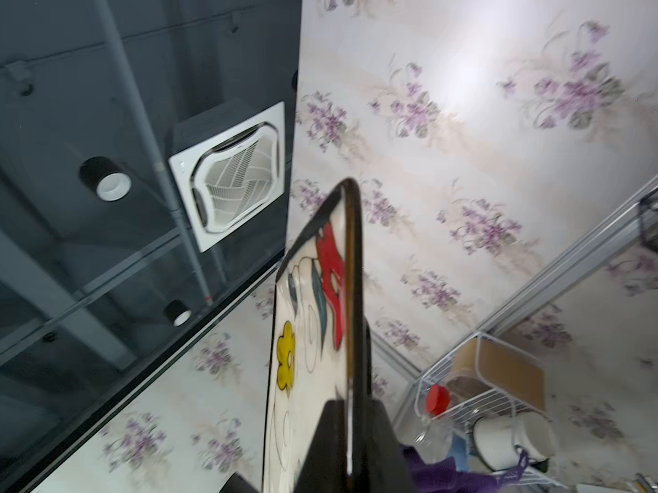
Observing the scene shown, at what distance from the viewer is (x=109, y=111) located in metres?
2.279

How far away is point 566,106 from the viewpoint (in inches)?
14.38

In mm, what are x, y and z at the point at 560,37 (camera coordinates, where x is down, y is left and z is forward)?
(-226, -269, 338)

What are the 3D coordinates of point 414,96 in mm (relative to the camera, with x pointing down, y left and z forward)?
(-220, -137, 478)

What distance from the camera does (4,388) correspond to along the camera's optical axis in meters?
2.339

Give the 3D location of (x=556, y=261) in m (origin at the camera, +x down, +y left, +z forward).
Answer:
(0.021, -0.359, 0.469)

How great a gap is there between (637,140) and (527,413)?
1.358 feet

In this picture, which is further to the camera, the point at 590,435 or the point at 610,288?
the point at 590,435

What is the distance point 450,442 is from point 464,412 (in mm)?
79

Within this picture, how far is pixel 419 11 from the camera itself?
16.30 inches

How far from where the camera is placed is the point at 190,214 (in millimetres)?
2119

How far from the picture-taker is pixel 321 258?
11.7cm

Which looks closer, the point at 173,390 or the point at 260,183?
the point at 173,390

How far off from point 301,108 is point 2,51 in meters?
2.139

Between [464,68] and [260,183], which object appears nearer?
[464,68]

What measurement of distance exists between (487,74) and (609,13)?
0.127 metres

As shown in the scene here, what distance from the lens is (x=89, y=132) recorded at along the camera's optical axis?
225.8 centimetres

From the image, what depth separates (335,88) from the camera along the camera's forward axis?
0.563 meters

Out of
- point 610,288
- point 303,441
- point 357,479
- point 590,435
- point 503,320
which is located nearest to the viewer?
point 357,479

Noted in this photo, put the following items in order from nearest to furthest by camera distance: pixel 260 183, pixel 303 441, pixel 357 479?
pixel 357 479 → pixel 303 441 → pixel 260 183

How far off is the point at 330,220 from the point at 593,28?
416mm

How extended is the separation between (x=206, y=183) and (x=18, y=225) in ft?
4.467

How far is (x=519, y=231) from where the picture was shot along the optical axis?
0.485m
